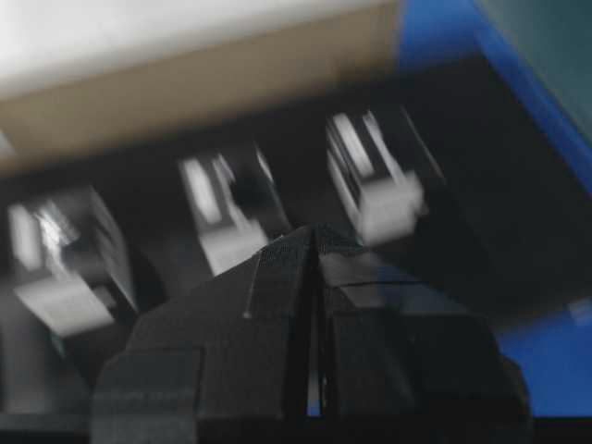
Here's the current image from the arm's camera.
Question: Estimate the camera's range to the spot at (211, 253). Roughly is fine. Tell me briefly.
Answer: Looks like 33 cm.

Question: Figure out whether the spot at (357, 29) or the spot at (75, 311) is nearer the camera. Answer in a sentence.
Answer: The spot at (75, 311) is closer to the camera.

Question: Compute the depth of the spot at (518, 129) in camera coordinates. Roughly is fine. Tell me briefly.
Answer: Somewhere near 42 cm.

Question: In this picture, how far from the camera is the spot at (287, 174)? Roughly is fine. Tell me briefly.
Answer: Estimated at 41 cm.

